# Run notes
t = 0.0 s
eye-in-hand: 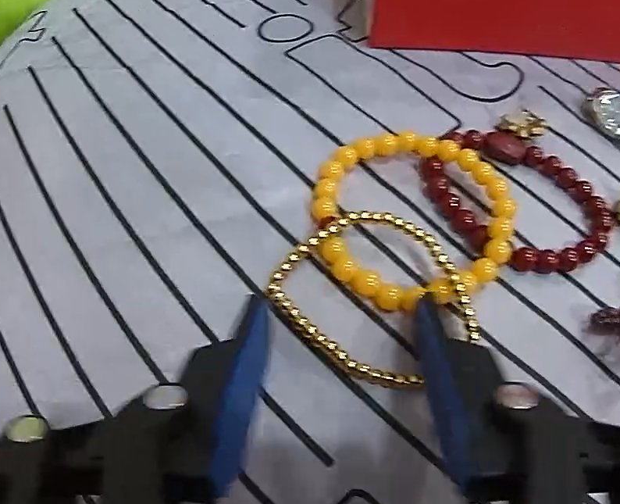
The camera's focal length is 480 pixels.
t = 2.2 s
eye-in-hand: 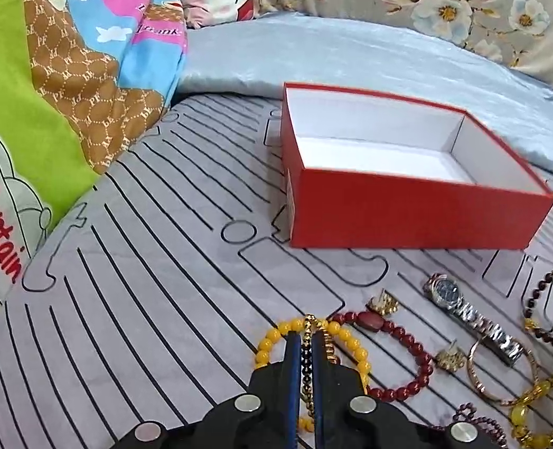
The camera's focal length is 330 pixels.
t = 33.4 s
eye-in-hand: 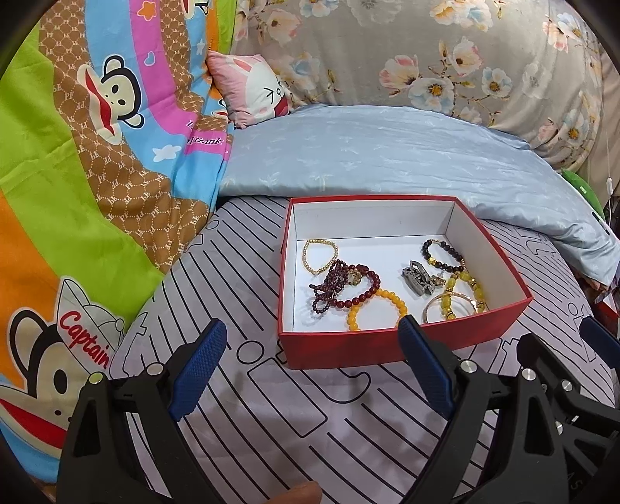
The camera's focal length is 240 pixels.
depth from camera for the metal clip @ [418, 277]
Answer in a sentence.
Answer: That's 9.7 in.
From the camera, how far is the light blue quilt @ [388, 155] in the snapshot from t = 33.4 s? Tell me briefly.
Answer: About 18.8 in from the camera.
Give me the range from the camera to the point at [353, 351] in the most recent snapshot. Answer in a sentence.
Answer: The camera is 6.5 in from the point at [353, 351] in the most recent snapshot.
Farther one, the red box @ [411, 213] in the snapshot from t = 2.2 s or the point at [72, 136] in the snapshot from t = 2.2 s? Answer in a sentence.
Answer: It's the point at [72, 136] in the snapshot from t = 2.2 s.
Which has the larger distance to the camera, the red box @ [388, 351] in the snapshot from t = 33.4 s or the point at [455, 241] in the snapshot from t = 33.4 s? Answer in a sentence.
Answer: The point at [455, 241] in the snapshot from t = 33.4 s is further.
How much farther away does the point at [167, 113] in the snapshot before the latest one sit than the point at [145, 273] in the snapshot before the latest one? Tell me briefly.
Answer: Around 8.4 in, I think.
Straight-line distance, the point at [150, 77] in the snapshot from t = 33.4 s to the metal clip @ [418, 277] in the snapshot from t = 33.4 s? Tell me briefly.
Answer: ~25.7 in
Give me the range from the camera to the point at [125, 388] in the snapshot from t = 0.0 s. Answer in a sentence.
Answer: It's roughly 4.7 in from the lens.
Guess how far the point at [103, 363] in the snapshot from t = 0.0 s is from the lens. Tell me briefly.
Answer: Roughly 4.9 in from the viewpoint.
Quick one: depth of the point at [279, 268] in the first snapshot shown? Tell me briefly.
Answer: Roughly 5.5 in from the viewpoint.
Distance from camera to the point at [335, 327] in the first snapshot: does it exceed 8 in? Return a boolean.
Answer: false
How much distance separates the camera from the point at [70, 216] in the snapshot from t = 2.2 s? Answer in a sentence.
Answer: The camera is 9.6 in from the point at [70, 216] in the snapshot from t = 2.2 s.
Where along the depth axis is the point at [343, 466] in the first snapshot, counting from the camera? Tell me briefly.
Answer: 4.4 in.
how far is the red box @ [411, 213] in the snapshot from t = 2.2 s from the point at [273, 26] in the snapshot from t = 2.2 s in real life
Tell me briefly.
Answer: Approximately 33.4 in.
